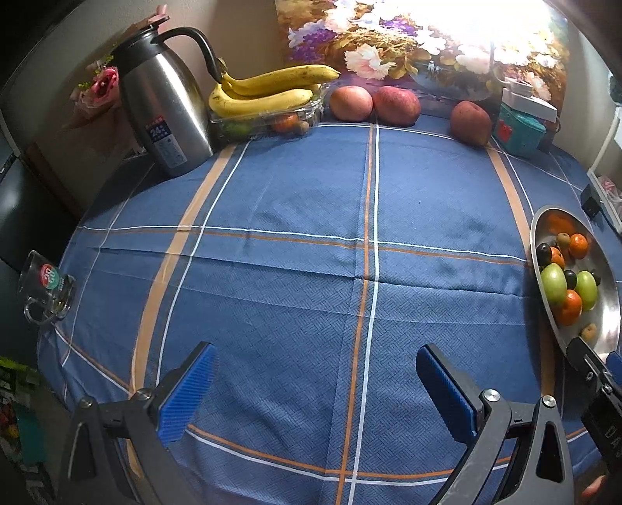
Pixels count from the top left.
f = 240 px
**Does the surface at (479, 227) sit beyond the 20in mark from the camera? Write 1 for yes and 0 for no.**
0

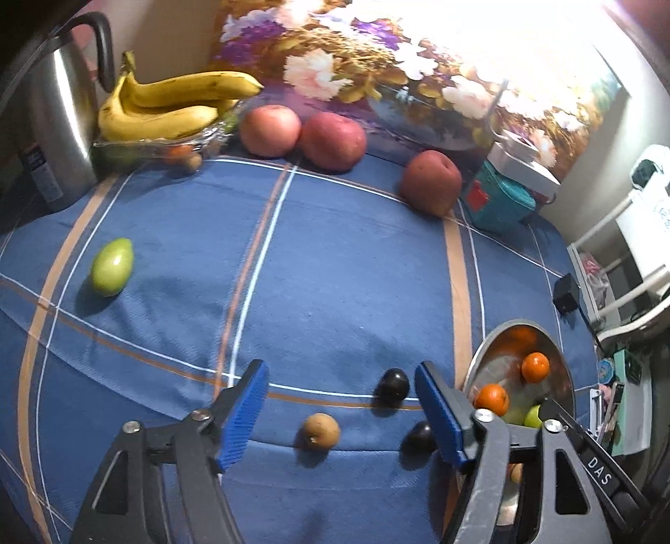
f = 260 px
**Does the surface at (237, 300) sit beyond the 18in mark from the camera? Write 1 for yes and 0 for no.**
0

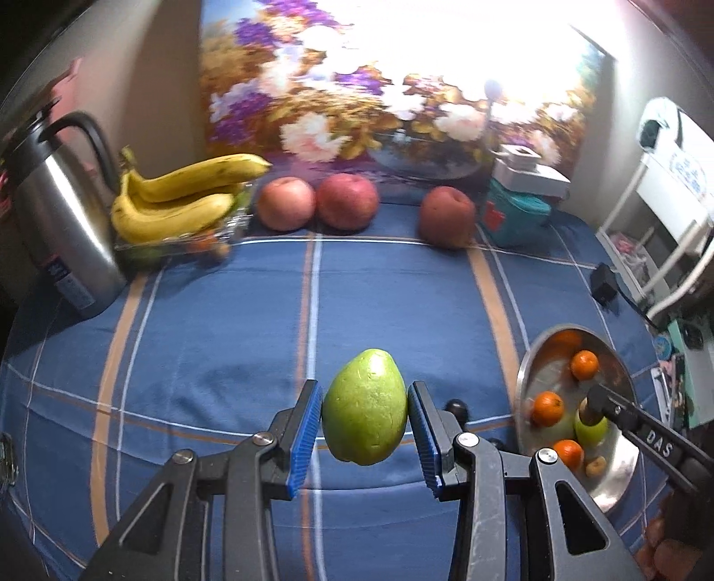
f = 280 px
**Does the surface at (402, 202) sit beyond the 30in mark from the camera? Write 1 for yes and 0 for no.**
0

